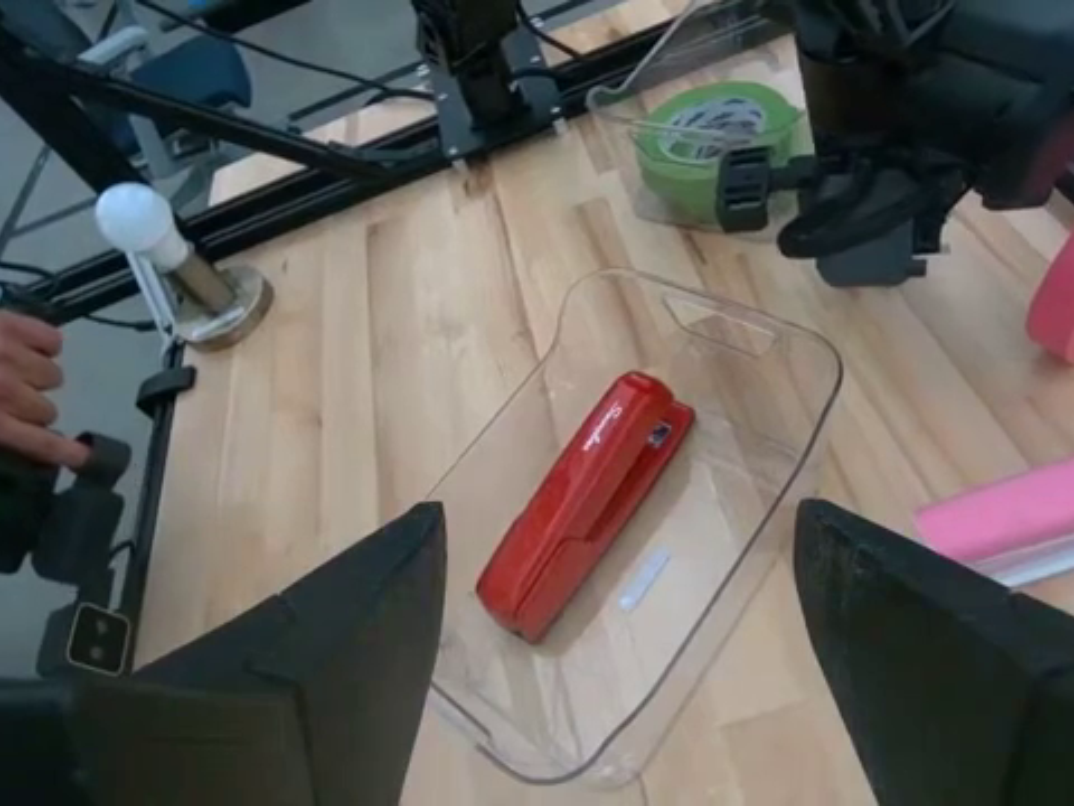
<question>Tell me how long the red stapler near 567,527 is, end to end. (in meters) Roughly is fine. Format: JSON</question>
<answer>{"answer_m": 0.17}</answer>
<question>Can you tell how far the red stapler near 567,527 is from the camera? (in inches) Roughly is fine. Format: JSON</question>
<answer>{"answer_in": 16}</answer>
